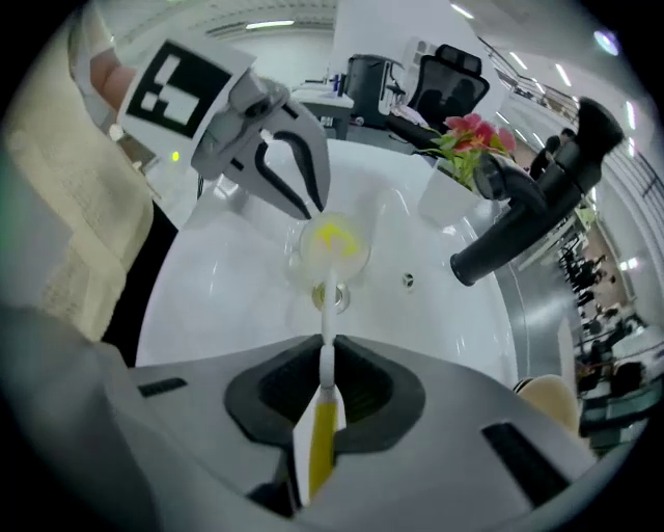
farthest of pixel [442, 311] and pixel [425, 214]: Pixel [425, 214].
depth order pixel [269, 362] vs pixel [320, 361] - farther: Pixel [320, 361].
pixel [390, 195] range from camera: 23 cm.
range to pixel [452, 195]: 15 cm.
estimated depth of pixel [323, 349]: 10 cm.
